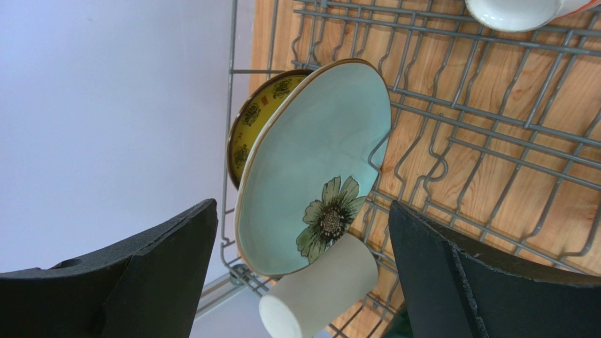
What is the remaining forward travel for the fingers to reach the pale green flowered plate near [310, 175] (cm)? 9.0
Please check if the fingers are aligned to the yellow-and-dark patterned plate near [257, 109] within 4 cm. no
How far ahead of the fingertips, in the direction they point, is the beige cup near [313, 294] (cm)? 2.1
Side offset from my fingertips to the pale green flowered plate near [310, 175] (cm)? right by 0.5
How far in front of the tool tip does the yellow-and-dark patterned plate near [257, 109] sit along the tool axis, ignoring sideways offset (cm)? 15.1
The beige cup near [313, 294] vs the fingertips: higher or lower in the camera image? lower
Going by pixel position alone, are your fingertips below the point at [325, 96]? yes
